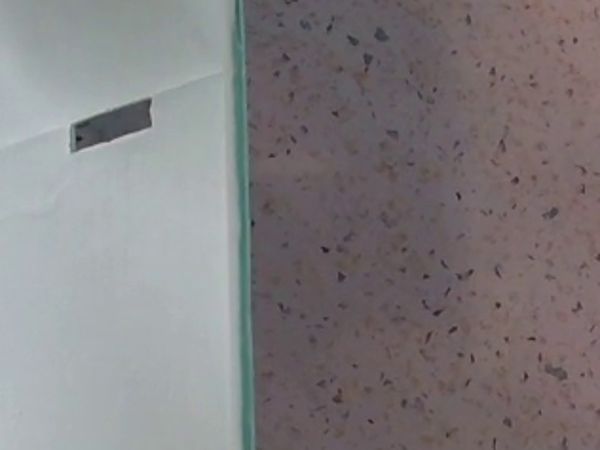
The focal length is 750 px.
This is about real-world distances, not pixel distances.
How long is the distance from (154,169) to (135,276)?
17 mm

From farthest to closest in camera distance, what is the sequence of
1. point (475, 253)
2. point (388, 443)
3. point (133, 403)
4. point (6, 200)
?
point (475, 253) → point (388, 443) → point (6, 200) → point (133, 403)

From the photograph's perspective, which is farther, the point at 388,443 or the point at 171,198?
the point at 388,443

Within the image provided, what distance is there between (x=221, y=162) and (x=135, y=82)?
2.3 centimetres

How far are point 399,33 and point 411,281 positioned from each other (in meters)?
0.073

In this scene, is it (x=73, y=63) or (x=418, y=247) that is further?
(x=418, y=247)

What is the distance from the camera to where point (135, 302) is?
0.116m

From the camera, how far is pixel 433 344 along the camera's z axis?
8.10 inches

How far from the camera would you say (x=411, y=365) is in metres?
0.202

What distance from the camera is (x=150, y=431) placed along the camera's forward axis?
0.358 ft

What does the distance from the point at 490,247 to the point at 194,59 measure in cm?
12.7

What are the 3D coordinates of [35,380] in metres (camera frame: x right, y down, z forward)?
(-0.046, 0.027, 0.124)

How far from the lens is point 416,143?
0.220 m

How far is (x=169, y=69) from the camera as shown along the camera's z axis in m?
0.121

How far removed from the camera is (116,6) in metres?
0.126

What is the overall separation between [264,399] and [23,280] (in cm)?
7.9

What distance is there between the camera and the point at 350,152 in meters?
0.213

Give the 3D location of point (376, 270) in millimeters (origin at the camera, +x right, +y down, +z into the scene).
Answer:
(21, 13, 206)

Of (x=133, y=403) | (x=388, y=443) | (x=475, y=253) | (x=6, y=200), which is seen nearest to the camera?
(x=133, y=403)

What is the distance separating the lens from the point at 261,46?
0.699 feet

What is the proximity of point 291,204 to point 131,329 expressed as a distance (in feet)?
0.310

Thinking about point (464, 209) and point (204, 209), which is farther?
point (464, 209)

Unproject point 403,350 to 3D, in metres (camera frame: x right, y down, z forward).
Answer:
(0.028, 0.034, 0.203)
